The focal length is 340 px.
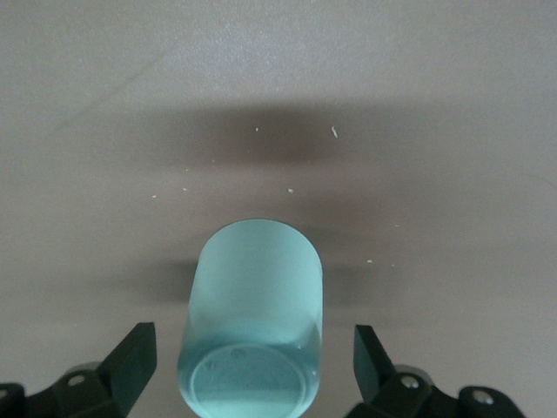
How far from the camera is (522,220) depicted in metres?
0.193

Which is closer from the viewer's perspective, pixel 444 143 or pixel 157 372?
pixel 444 143

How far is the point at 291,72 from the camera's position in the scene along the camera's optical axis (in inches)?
6.50

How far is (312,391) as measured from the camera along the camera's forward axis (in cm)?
13.1

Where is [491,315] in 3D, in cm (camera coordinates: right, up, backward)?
(13.6, -6.8, -21.6)

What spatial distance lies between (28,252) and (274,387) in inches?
6.68

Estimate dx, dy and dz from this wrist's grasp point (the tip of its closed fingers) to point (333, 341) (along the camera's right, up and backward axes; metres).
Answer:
(0.046, -0.027, -0.059)

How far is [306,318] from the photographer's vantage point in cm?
14.1

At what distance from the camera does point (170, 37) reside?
6.27 inches

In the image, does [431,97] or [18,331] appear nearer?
[431,97]

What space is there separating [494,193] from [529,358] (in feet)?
0.419

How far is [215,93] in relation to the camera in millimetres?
168

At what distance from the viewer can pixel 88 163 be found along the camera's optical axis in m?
0.180

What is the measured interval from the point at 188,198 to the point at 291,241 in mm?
62

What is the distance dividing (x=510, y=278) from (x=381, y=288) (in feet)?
0.261

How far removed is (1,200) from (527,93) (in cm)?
28.7

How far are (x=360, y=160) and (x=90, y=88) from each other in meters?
0.143

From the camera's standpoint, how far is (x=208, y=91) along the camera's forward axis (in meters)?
0.168

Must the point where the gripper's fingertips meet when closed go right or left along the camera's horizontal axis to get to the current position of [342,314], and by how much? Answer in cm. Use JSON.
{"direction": "right", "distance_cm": 5.0}

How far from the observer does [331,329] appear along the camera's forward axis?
0.719ft

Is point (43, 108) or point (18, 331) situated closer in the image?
point (43, 108)

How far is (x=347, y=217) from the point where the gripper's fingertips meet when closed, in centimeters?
7.9

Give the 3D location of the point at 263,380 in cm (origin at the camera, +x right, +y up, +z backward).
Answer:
(-0.7, -6.4, -12.6)

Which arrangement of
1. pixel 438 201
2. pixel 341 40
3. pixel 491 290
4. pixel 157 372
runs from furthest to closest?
1. pixel 157 372
2. pixel 491 290
3. pixel 438 201
4. pixel 341 40

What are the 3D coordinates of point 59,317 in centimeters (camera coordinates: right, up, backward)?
(-14.2, -6.9, -21.5)

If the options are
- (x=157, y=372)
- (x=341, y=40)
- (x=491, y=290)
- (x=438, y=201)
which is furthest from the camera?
(x=157, y=372)

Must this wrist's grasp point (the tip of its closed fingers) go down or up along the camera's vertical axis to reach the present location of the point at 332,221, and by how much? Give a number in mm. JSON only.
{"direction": "up", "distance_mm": 53}
